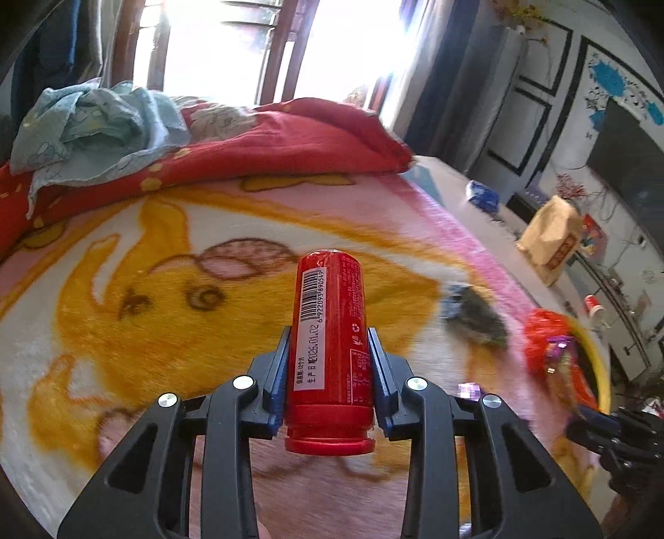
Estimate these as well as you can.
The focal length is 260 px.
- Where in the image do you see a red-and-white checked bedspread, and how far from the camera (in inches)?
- I can't see the red-and-white checked bedspread here.
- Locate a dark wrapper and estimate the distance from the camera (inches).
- <473, 315>, 8 inches
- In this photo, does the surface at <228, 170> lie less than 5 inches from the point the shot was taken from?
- no
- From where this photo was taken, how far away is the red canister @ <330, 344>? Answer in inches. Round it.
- approximately 4 inches
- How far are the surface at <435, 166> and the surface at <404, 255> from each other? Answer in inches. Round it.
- approximately 44 inches
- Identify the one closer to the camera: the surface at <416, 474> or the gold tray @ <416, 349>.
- This image doesn't seem to have a gold tray in it.
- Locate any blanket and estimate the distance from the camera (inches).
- <125, 290>, 6 inches
